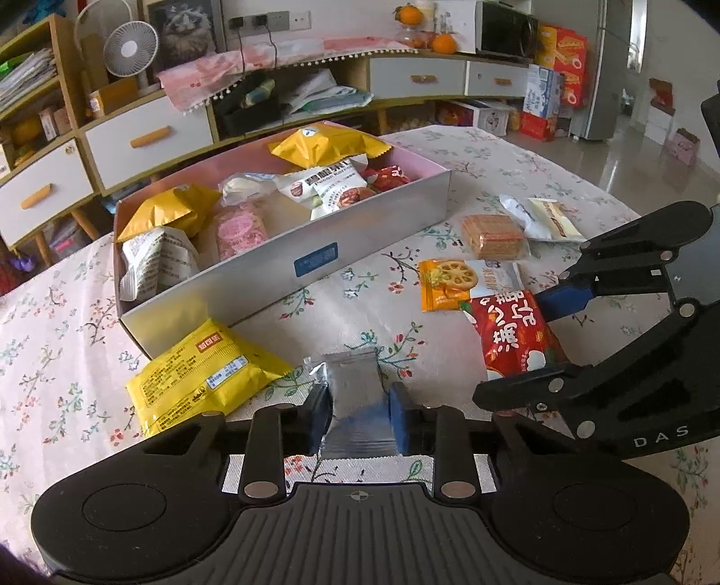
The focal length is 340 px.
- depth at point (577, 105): 123cm.
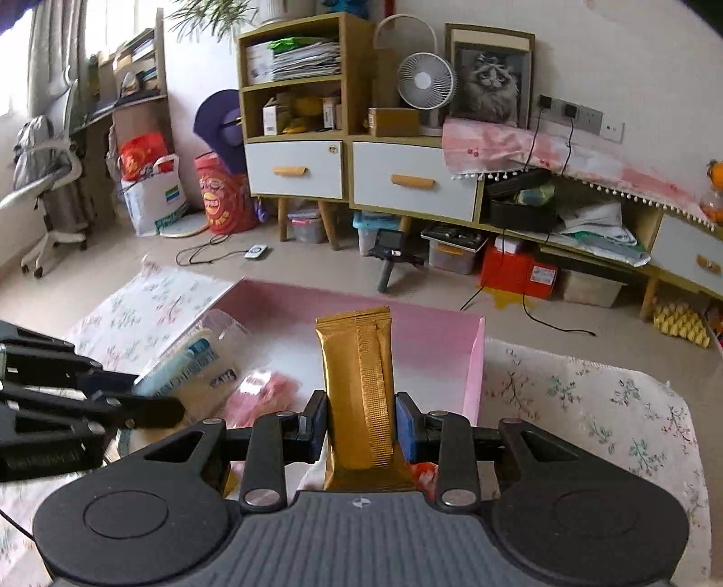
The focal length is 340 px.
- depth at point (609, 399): 25cm.
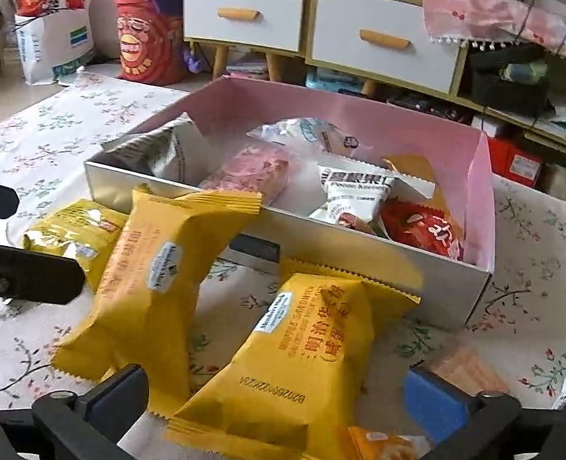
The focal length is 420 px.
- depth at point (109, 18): 147cm.
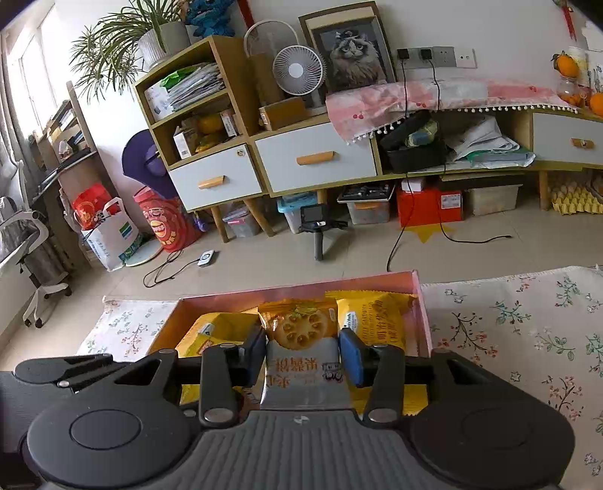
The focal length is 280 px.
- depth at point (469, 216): 85cm.
